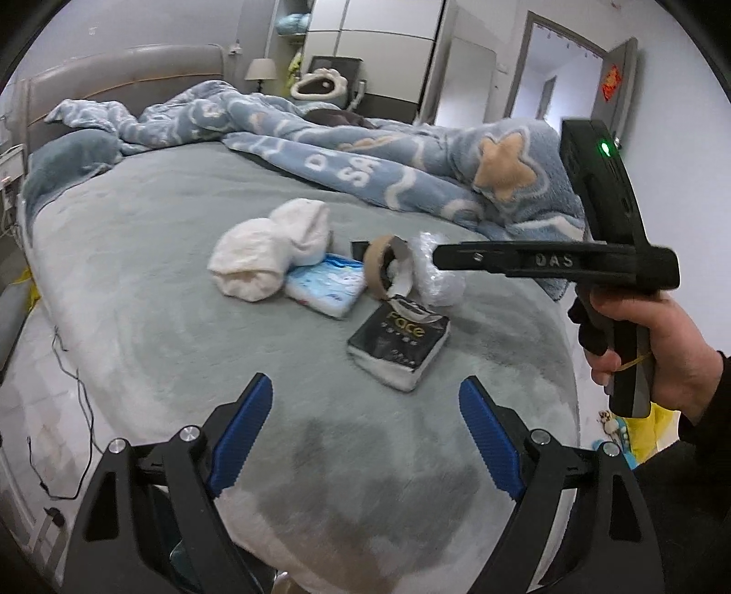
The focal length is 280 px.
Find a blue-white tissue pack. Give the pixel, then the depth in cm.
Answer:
(329, 286), 23.0 cm

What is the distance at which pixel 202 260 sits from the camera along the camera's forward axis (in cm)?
25.4

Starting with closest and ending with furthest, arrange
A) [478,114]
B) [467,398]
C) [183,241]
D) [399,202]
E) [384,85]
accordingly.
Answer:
[467,398], [183,241], [399,202], [384,85], [478,114]

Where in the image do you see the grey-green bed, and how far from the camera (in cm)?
(160, 256), 24.9 cm

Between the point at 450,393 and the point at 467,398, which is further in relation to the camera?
the point at 450,393

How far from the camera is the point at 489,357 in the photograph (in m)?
0.216

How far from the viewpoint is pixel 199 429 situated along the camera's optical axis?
6.9 cm

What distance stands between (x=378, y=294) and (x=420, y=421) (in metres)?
0.114

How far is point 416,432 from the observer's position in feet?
0.530

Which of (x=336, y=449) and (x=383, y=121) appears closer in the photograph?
(x=336, y=449)

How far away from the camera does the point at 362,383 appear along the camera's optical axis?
18.3cm

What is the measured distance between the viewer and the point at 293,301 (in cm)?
22.9

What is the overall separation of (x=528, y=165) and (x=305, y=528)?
0.425 m

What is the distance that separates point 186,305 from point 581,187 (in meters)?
0.323

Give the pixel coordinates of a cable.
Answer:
(81, 393)

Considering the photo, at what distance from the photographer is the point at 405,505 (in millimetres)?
129

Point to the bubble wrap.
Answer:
[434, 274]

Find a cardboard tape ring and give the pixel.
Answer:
(382,267)

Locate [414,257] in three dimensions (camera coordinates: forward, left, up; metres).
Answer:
(0.239, -0.044, 0.039)

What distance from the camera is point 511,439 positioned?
0.229 ft

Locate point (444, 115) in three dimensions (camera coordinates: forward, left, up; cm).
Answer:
(198.0, -70.7, 162.3)

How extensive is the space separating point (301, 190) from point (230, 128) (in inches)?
21.67
